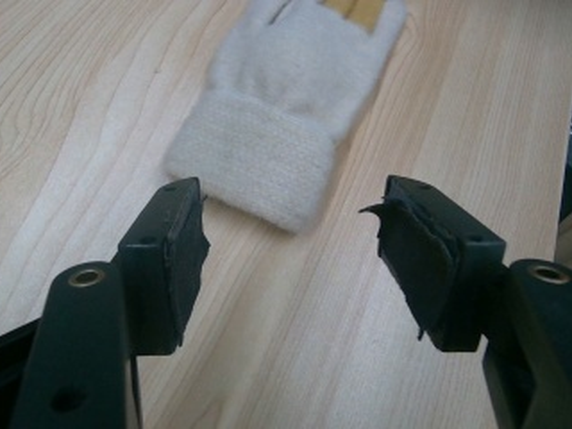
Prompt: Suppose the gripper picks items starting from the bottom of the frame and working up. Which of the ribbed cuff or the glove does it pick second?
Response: The glove.

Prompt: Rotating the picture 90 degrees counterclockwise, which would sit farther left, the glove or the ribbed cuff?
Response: The glove.

